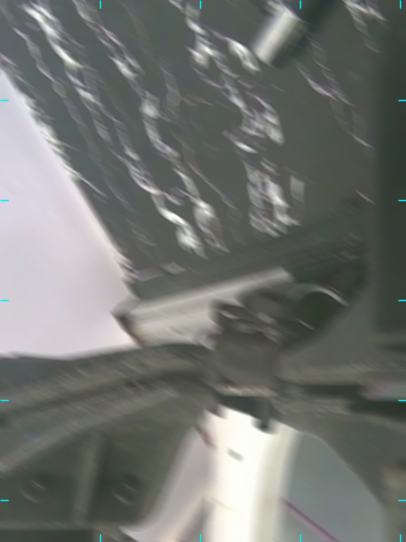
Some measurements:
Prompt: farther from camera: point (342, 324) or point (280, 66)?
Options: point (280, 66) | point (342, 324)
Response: point (280, 66)

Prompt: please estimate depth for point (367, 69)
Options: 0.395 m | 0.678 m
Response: 0.395 m

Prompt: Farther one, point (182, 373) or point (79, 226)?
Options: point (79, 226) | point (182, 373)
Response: point (79, 226)

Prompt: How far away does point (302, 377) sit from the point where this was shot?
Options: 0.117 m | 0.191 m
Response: 0.117 m

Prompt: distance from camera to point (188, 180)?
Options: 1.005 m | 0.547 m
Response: 0.547 m

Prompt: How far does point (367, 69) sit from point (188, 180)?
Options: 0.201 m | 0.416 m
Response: 0.201 m

